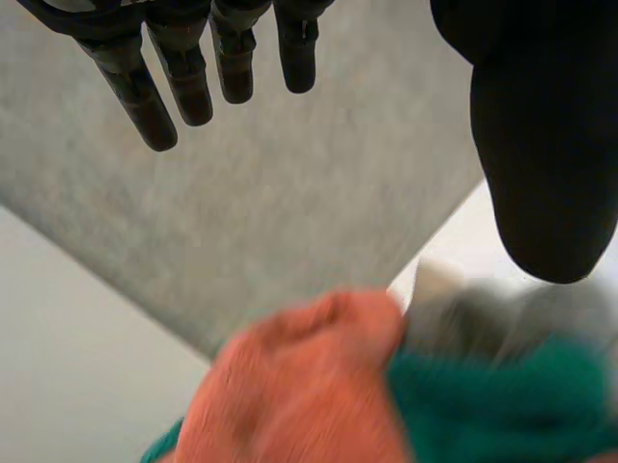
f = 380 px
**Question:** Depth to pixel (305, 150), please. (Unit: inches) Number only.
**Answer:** 21

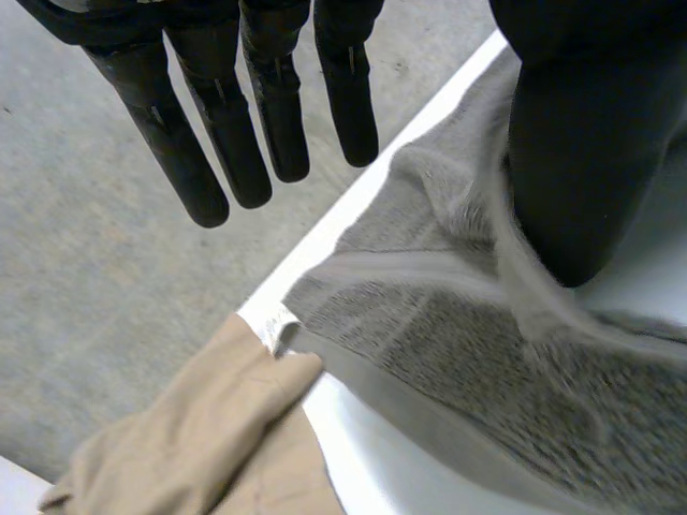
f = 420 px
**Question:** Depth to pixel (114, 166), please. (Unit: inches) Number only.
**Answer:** 22

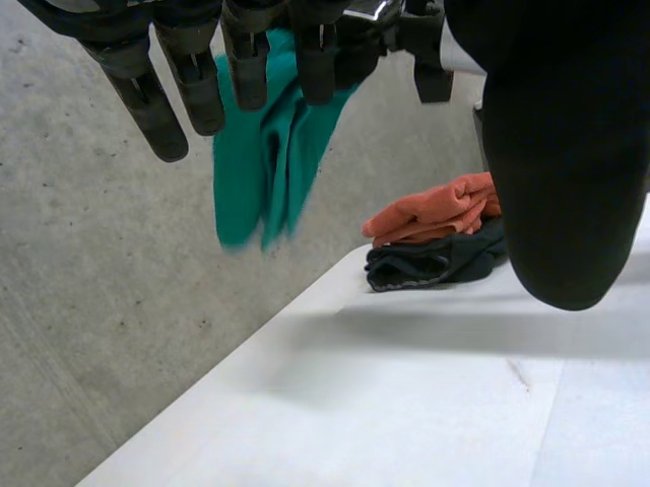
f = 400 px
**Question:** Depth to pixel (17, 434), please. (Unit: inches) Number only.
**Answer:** 20

